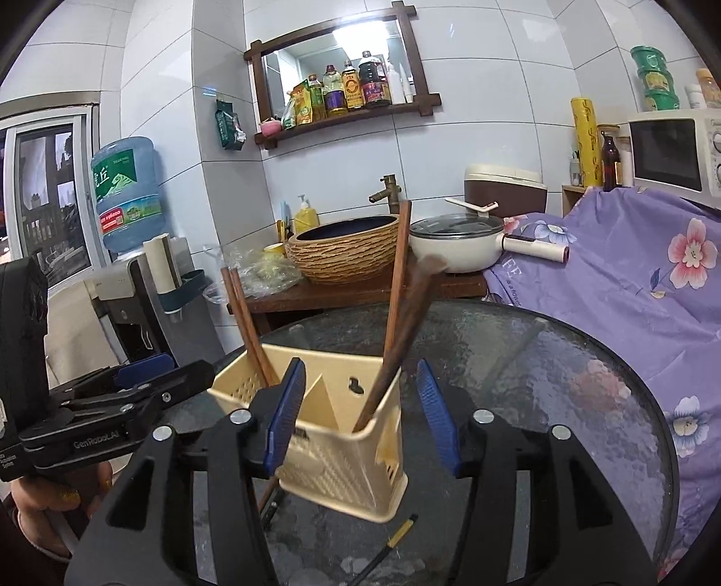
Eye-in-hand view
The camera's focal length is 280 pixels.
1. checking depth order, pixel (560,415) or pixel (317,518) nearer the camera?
Pixel (317,518)
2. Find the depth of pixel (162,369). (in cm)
18.0 centimetres
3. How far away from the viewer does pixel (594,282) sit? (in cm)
47.0 centimetres
